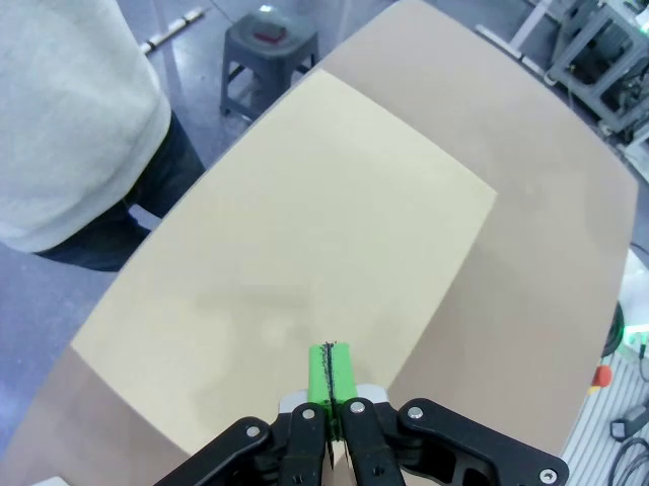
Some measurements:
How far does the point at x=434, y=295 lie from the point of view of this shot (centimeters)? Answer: 28.7 centimeters
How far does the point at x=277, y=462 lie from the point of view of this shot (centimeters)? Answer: 9.2 centimeters
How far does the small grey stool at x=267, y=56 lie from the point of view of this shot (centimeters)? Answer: 105.6 centimeters
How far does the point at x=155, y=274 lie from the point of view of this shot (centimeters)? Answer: 25.6 centimeters
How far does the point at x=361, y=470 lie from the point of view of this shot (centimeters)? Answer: 7.5 centimeters
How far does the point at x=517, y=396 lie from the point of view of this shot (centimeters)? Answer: 39.5 centimeters
